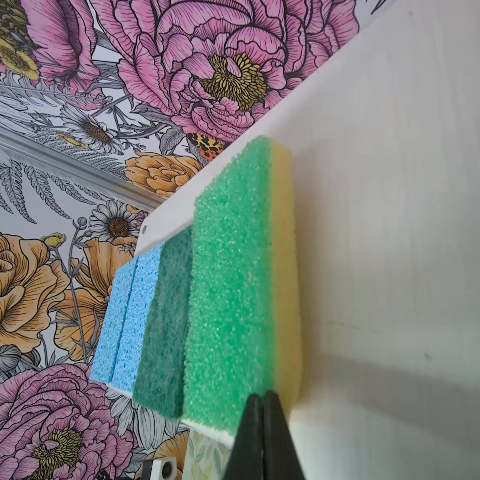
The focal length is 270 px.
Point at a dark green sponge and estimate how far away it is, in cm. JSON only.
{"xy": [159, 394], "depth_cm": 16.6}
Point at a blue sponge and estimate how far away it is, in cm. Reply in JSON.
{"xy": [146, 274], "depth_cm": 25.7}
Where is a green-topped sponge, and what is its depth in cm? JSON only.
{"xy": [242, 345], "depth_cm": 11.3}
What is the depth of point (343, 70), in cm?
14.7
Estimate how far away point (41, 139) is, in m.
0.587
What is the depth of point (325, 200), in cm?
13.2
